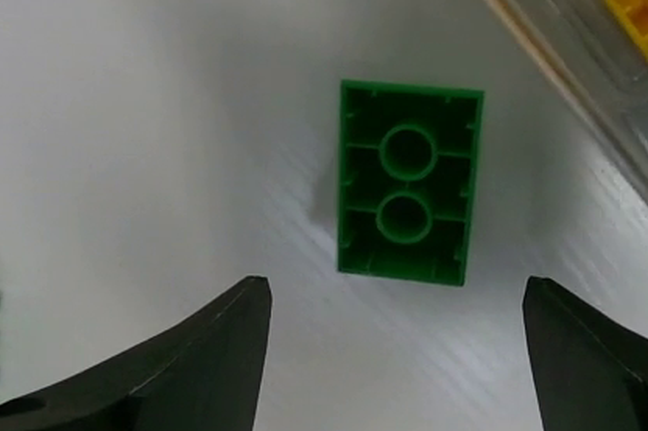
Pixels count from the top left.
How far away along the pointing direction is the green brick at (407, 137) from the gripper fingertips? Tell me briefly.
Approximately 0.9 in.
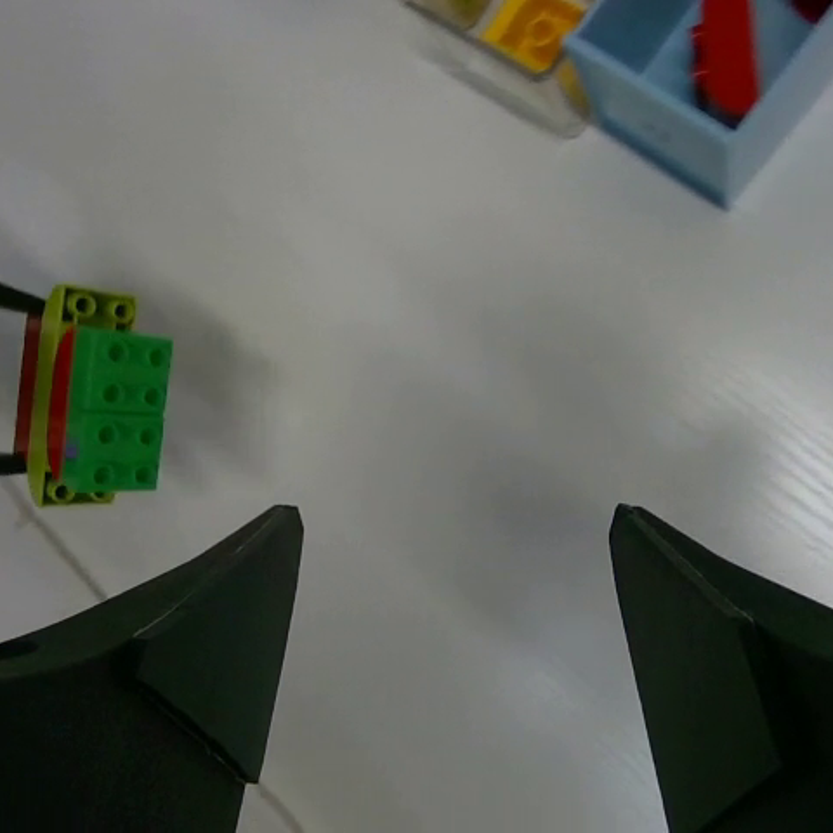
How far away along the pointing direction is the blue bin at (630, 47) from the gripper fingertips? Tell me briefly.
Approximately 8.7 in.
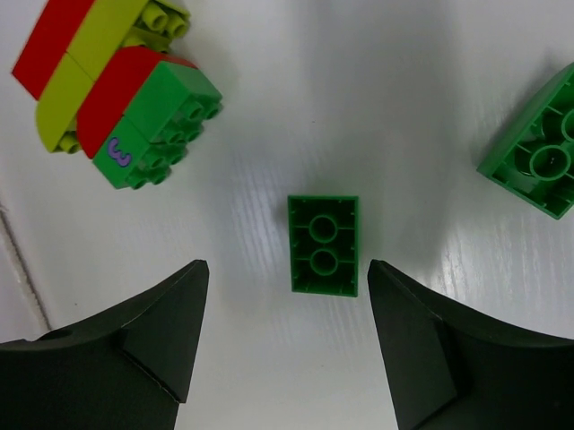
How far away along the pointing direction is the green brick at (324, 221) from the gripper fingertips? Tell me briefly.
Approximately 1.0 in.
